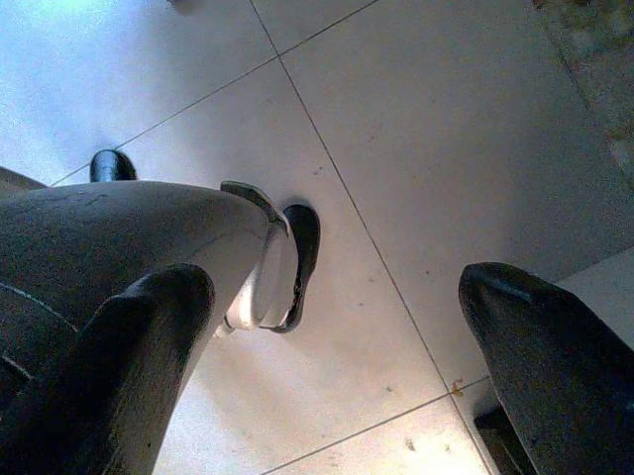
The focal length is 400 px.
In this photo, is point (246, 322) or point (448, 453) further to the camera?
point (448, 453)

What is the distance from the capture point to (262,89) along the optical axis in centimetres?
59.8

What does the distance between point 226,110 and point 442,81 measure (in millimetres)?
321

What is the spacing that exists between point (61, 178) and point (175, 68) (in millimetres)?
256

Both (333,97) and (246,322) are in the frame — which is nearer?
(246,322)

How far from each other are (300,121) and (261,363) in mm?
388

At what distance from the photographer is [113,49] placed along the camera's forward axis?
612 mm

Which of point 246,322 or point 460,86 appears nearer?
point 246,322

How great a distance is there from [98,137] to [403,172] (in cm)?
47.9

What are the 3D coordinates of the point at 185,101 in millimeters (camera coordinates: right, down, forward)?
(-199, -204, 609)

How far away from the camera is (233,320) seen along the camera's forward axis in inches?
11.38

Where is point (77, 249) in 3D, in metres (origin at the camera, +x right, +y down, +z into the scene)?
(-0.065, 0.004, 0.108)

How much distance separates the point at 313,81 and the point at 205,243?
0.492m

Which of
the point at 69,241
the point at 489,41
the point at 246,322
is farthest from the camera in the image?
the point at 489,41

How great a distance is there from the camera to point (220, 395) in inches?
25.81

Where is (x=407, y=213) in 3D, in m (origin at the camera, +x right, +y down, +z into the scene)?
(0.137, -0.032, 0.598)

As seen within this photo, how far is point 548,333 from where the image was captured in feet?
0.225

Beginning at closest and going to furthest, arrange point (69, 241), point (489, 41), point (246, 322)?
1. point (69, 241)
2. point (246, 322)
3. point (489, 41)

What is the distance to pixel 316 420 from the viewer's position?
2.102 feet

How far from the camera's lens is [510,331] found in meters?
0.080

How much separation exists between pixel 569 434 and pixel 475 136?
57.2 centimetres

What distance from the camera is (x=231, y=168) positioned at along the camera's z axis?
2.017ft

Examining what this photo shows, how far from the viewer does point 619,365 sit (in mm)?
60
